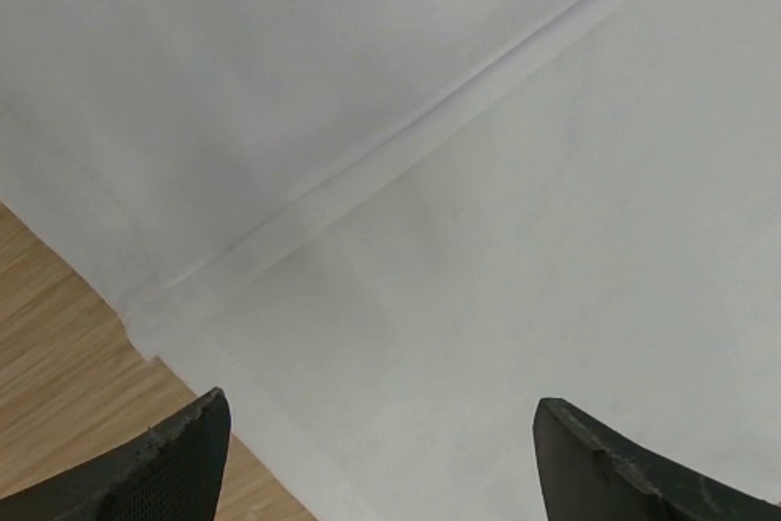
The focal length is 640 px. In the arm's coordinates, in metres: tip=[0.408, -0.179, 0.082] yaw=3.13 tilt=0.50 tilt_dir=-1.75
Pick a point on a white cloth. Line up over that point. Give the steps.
White cloth: pixel (663, 238)
Going straight down, the gripper lands at: (369, 309)
Gap right in the image ≈ 0.099 m
Gap up in the image ≈ 0.022 m
Image right, in the arm's axes = (cos(yaw), sin(yaw)) = (cos(3.13), sin(3.13)) = (-1.000, 0.012)
Image up, in the arm's axes = (-sin(yaw), cos(yaw)) = (-0.012, -1.000)
Move = gap right * image right + gap up * image up = 0.099 * (-1.000, 0.012) + 0.022 * (-0.012, -1.000) = (-0.099, -0.021) m
Goal = tip + move = (0.408, -0.179) + (-0.099, -0.021) = (0.309, -0.200) m
Distance to move = sqrt((-0.099)^2 + (-0.021)^2) = 0.101 m
Already lined up (within 0.02 m)? 0.101 >= 0.02, so no
